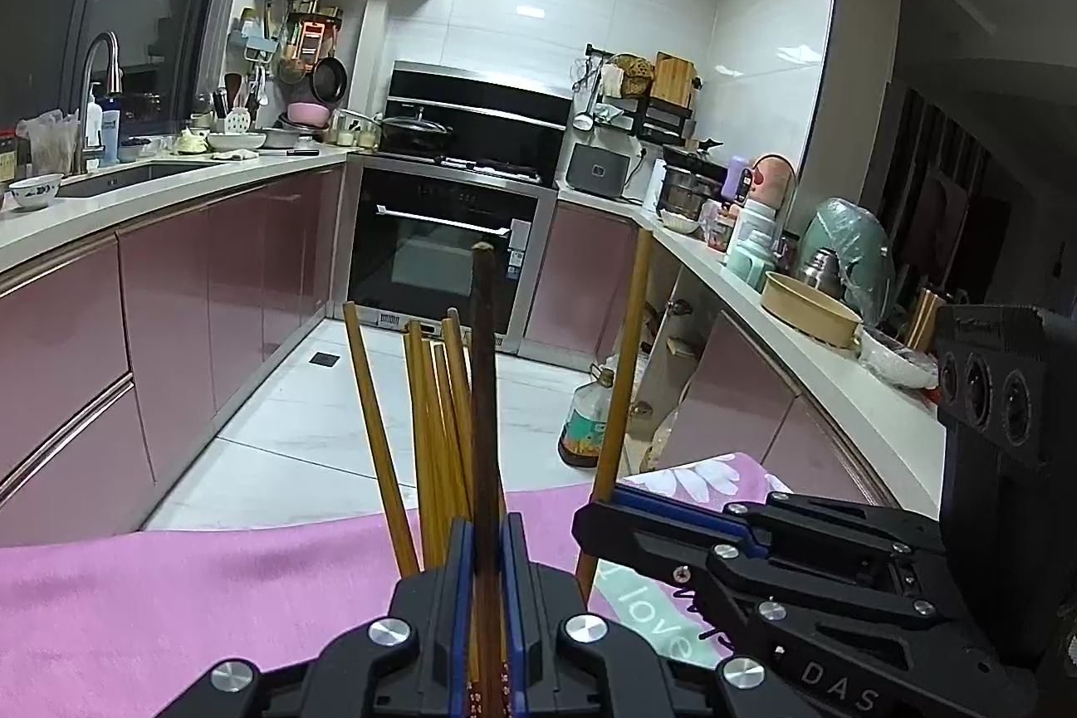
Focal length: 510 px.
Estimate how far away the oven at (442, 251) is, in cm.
218.9
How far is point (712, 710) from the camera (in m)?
0.062
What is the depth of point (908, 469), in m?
0.414
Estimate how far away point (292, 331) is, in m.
1.901
